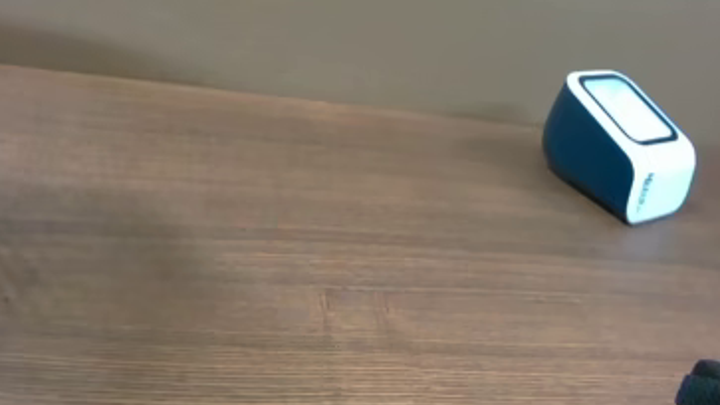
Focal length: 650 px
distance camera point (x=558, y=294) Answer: 43.3 centimeters
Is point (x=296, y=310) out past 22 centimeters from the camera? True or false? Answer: True
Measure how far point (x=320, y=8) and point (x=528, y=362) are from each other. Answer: 36.5 centimeters
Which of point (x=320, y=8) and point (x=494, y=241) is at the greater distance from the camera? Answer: Point (x=320, y=8)
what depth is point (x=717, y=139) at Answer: 73.2 centimeters
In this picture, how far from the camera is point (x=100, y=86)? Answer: 56.1 centimeters
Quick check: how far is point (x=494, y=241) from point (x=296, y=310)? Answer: 17.3 centimeters
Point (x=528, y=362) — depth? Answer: 37.3 centimeters
